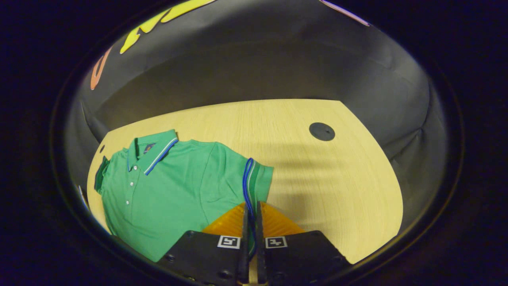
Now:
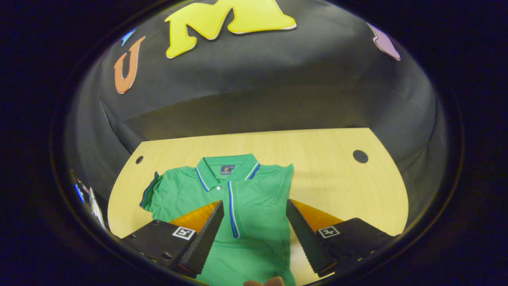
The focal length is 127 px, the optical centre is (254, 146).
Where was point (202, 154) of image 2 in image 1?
[138, 136]
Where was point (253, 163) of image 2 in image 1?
[169, 140]
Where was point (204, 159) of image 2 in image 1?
[135, 139]
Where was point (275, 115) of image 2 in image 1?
[201, 84]
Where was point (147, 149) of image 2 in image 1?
[109, 138]
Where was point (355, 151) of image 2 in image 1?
[312, 125]
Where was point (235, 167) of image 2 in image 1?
[154, 145]
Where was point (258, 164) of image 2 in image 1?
[176, 141]
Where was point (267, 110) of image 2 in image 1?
[190, 79]
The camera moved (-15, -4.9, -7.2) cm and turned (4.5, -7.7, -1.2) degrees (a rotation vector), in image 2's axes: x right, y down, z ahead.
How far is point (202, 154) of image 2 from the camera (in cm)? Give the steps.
In image 1: (138, 136)
Lens distortion: too large to triangulate
Depth ≈ 38.9 cm
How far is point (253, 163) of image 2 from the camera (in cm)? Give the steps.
In image 1: (169, 140)
Lens distortion: too large to triangulate
Depth ≈ 33.4 cm
